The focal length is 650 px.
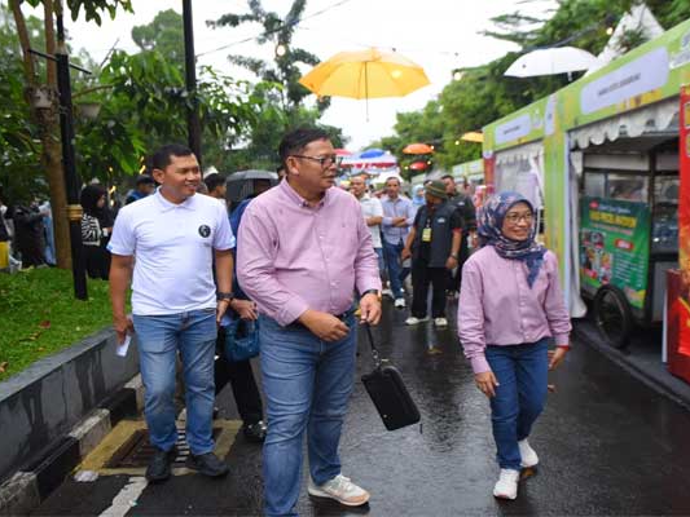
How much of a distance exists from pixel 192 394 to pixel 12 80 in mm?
3381

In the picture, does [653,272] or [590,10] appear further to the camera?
[590,10]

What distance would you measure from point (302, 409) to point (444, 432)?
75.7 inches

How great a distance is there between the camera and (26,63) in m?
6.29

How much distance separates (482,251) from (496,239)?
10cm

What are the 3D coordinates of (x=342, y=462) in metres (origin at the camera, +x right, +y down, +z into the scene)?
(-0.02, 1.27, 4.08)

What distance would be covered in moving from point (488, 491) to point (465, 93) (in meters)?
28.8

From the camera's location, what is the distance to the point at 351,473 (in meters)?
3.88

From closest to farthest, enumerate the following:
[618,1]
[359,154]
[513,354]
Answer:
1. [513,354]
2. [618,1]
3. [359,154]

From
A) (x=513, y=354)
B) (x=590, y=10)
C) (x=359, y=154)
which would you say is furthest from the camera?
(x=359, y=154)

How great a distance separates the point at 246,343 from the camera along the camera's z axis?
4.15m

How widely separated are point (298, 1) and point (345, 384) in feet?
108

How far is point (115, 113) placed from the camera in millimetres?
7053

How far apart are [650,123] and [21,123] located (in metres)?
5.32

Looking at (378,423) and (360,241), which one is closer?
(360,241)

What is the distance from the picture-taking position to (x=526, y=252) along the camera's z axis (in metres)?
3.42

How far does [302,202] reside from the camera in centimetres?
296

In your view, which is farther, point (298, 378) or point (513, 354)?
point (513, 354)

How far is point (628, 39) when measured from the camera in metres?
9.10

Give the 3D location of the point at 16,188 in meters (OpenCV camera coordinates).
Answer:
(-3.90, -0.84, 7.85)

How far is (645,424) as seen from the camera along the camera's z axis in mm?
4551

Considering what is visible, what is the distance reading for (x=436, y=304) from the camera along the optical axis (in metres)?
8.05

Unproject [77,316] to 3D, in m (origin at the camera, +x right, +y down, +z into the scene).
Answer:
(-2.32, 0.50, 5.72)
